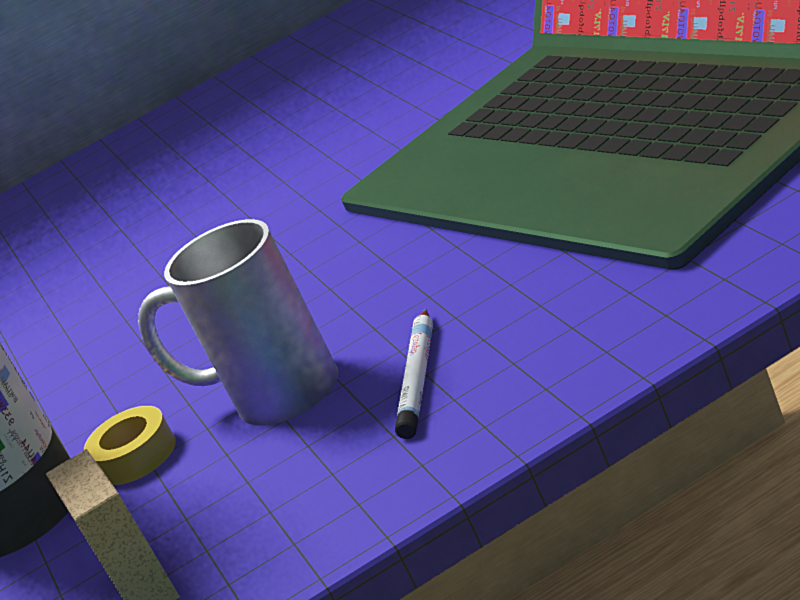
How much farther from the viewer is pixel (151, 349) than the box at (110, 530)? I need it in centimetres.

15.9 cm.

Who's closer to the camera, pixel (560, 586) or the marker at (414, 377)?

The marker at (414, 377).

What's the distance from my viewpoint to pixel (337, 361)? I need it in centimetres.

106.1 cm.

